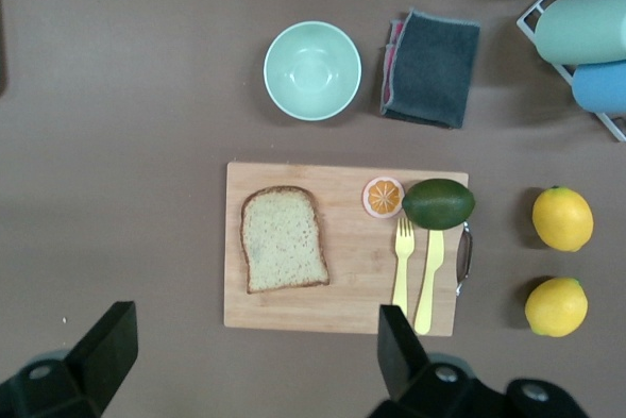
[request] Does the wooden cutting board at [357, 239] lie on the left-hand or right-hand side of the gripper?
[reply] From what I can see, right.
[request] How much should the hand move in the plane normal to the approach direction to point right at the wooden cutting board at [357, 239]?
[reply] It's 111 mm right and 92 mm down.
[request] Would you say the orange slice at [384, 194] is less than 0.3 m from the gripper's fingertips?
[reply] no
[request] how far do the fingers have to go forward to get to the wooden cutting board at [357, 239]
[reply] Approx. 399 mm.
